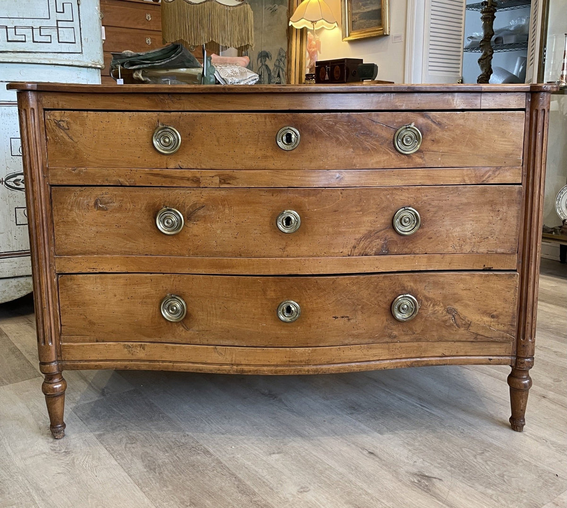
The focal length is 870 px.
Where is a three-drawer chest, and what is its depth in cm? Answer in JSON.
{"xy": [284, 226], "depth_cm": 198.2}
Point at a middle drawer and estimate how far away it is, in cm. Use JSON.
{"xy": [286, 219], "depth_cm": 197.9}
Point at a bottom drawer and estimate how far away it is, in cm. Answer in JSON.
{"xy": [314, 309], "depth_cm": 202.4}
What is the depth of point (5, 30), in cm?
281.8
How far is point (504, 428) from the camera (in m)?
2.147
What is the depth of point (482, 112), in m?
1.971
